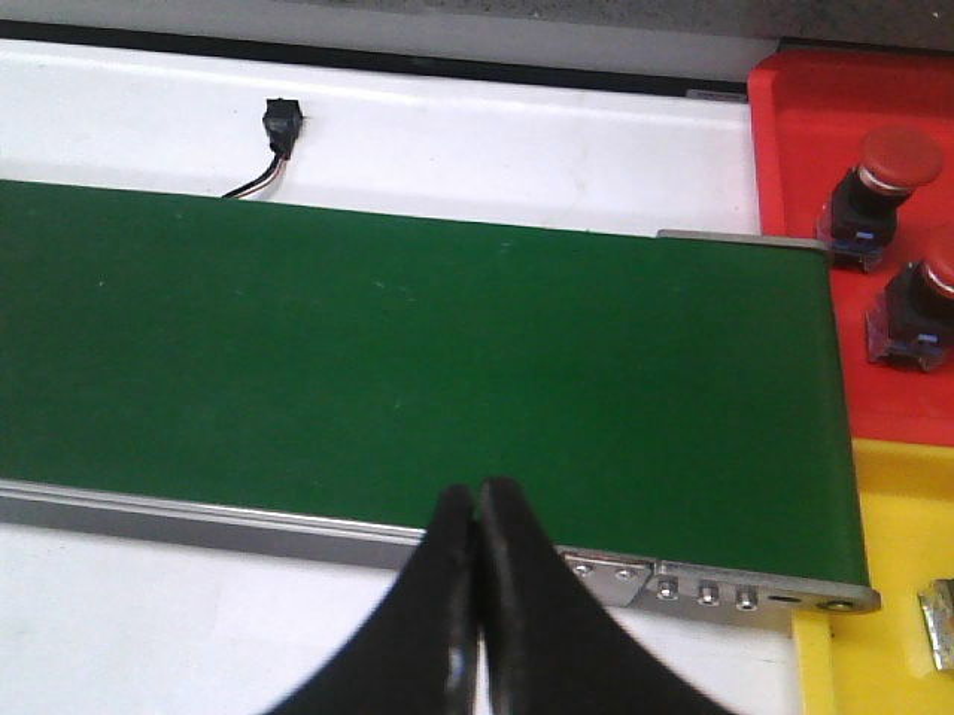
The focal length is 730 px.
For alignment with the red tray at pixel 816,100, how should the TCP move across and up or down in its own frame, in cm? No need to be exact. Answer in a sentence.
Pointing the fingers straight at the red tray at pixel 816,100 calls for a shift of 21 centimeters right and 5 centimeters up.
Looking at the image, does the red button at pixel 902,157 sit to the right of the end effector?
Yep
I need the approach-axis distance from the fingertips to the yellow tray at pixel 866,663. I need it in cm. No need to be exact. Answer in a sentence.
To be level with the yellow tray at pixel 866,663, the gripper must still advance 14 centimeters.
